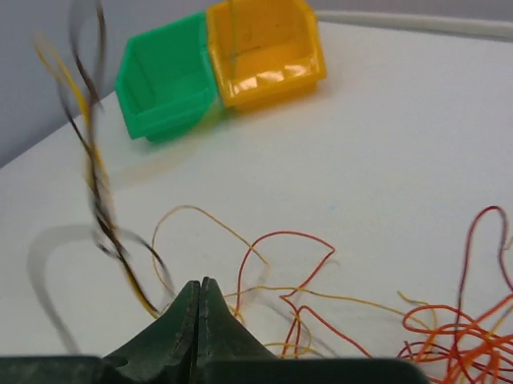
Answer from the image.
Would a finger opening of 7 centimetres be wide enough for the green plastic bin at (166, 89)? Reply YES or NO.
Answer:
NO
Seen from the wrist camera, is moving the yellow bin at (263, 43) toward the green plastic bin at (166, 89) a move to the right or to the left?
Answer:
left
